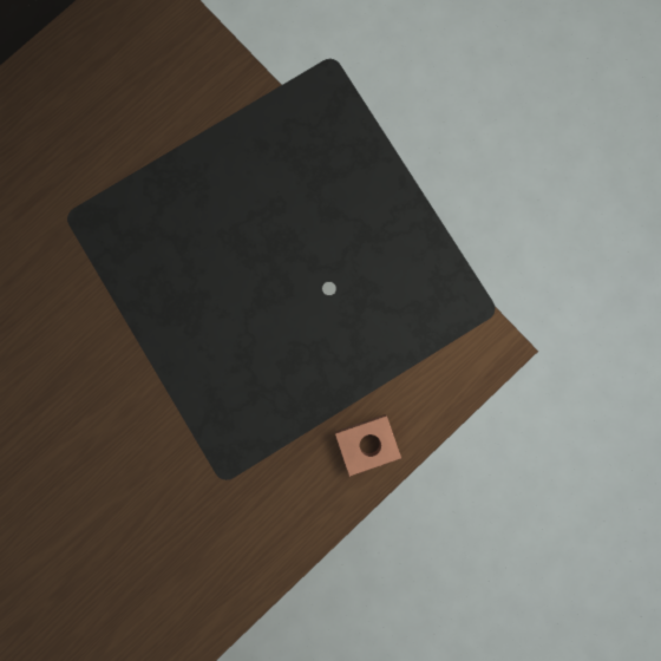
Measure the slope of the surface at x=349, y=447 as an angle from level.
about 0°
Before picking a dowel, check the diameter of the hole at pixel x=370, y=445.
about 2.9cm
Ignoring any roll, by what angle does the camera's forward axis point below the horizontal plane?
about 86°
